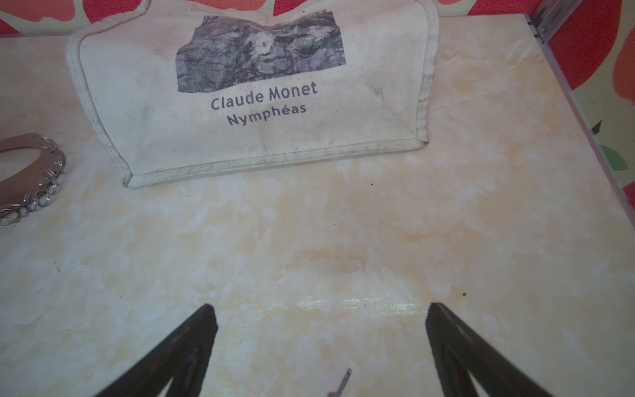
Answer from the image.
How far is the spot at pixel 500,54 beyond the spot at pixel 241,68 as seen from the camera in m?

roughly 0.099 m

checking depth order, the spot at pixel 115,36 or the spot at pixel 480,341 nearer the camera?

the spot at pixel 480,341

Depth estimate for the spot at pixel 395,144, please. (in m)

roughly 0.258 m

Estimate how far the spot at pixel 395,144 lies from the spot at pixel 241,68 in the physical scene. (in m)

roughly 0.179 m

